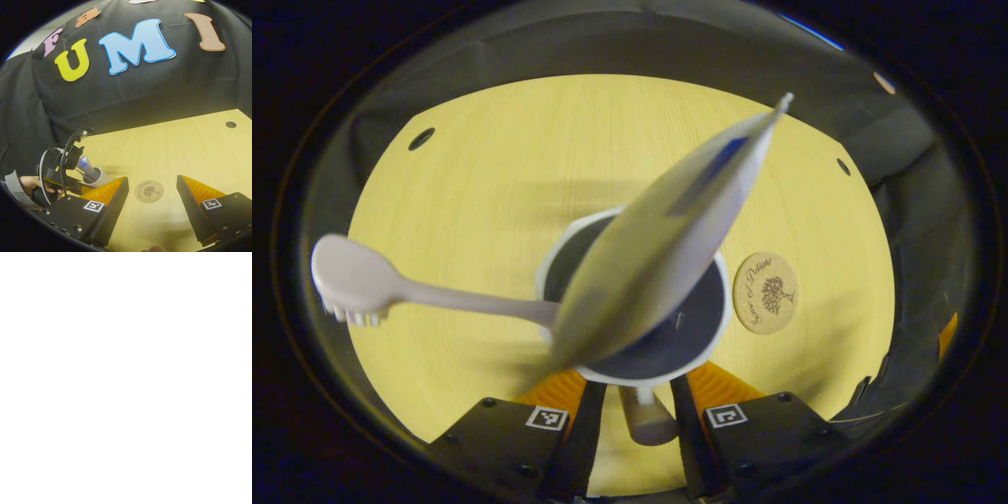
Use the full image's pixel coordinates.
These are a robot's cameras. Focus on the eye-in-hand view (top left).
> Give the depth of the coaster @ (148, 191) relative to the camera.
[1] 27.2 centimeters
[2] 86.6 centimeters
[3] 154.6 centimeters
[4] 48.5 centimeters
1
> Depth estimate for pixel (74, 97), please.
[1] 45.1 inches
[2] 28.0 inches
2
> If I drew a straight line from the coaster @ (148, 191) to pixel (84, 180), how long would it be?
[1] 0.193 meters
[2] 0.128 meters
1
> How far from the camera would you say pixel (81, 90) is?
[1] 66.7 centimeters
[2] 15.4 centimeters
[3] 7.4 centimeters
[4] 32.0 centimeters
1
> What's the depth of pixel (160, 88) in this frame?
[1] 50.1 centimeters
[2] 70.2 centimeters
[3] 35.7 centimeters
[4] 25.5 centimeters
1
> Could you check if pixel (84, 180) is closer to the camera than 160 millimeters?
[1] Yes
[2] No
2
